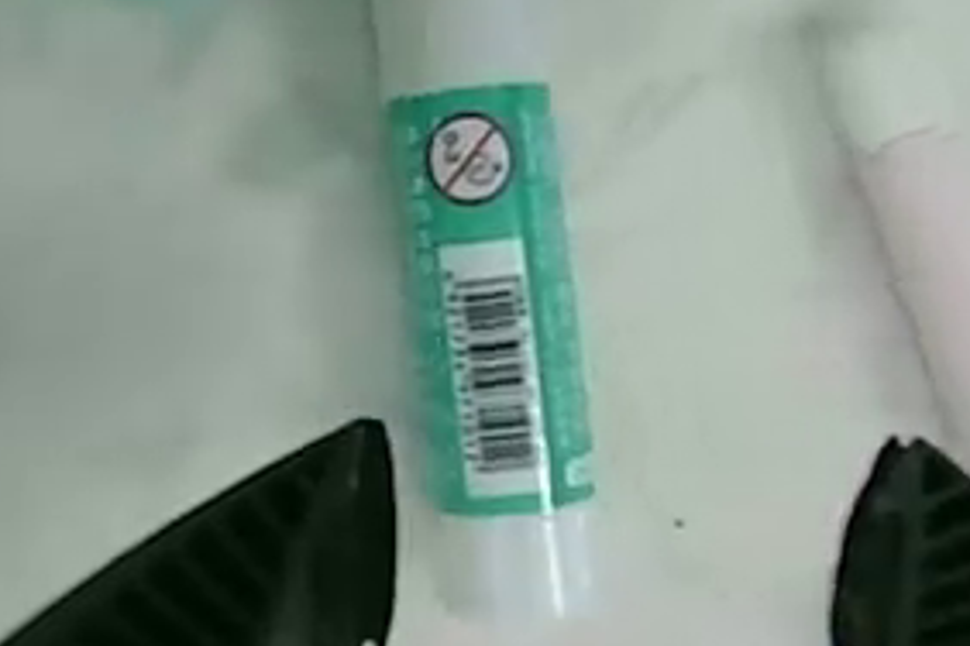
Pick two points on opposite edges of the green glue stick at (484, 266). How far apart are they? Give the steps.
Real size: about 1.9 cm
Endpoints: (407, 274), (568, 258)
Apparent size = sqrt((568 - 407)^2 + (274 - 258)^2) = 162 px
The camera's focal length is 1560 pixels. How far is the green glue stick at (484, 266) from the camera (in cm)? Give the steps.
Depth = focal length * real size / apparent size = 1560 * 1.9 / 162 = 18.3 cm
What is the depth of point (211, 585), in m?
0.111
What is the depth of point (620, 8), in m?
0.203
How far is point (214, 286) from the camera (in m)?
0.198
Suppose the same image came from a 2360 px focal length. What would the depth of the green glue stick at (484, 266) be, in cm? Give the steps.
Depth = focal length * real size / apparent size = 2360 * 1.9 / 162 = 27.7 cm
